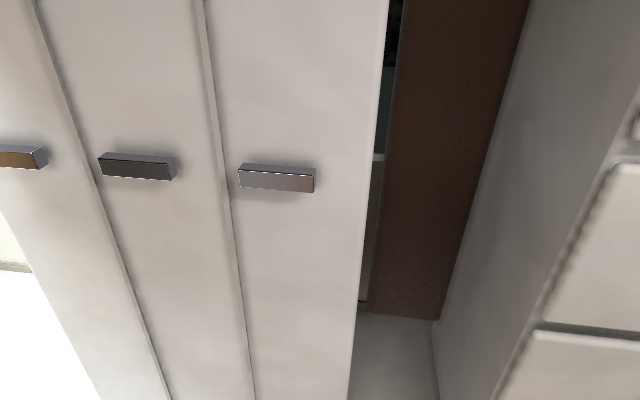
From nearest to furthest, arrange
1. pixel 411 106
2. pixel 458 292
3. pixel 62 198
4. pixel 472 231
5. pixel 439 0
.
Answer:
pixel 62 198 < pixel 439 0 < pixel 411 106 < pixel 472 231 < pixel 458 292

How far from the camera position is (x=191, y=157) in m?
0.932

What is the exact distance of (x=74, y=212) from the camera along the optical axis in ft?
3.550

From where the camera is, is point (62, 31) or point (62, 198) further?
point (62, 198)

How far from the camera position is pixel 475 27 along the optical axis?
1326 mm

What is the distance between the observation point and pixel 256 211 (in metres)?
0.996

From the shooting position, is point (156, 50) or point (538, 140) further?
point (538, 140)

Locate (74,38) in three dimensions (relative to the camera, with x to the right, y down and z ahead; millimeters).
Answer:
(-532, -350, 810)

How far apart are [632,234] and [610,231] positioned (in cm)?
4.7

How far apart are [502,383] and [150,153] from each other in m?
1.311

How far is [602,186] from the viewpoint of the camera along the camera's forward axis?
0.837m

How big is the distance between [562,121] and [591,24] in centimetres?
23.6

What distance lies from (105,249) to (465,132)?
1382 mm

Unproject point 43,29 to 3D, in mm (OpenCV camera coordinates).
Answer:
(-592, -365, 799)

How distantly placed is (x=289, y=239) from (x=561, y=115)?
0.811 meters

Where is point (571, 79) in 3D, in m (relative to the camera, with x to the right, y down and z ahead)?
(0.657, -0.315, 0.975)

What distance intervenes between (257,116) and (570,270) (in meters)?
0.839

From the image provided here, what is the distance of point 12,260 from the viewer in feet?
8.863

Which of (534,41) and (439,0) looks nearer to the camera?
(534,41)

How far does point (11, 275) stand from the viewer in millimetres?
2703

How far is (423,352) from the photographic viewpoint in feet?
7.329

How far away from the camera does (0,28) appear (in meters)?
0.819

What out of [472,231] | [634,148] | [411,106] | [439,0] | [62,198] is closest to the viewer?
[634,148]
